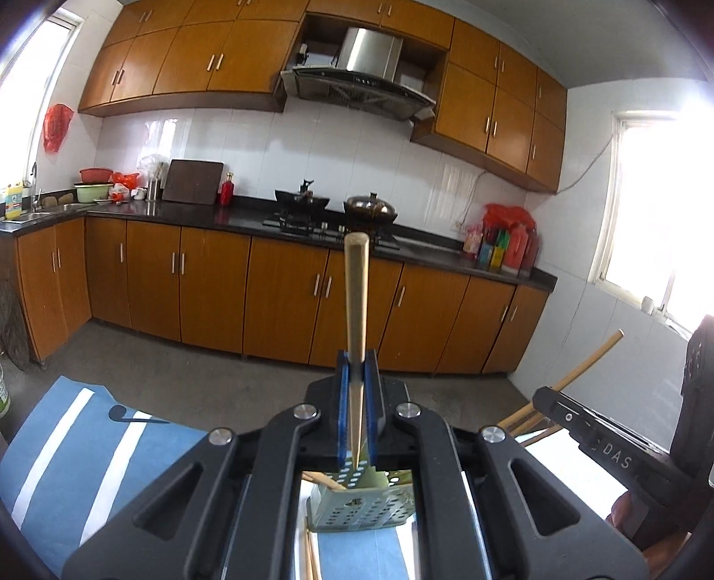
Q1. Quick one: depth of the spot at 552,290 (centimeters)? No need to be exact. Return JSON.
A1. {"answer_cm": 151}

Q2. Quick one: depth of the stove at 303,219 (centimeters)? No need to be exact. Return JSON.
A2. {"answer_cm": 140}

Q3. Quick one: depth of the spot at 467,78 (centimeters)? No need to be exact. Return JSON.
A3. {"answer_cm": 116}

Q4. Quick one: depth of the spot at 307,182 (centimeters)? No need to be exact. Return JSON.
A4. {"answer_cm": 128}

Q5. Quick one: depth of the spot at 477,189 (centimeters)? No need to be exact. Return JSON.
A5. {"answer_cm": 177}

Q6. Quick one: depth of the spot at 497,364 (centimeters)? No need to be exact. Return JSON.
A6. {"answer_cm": 167}

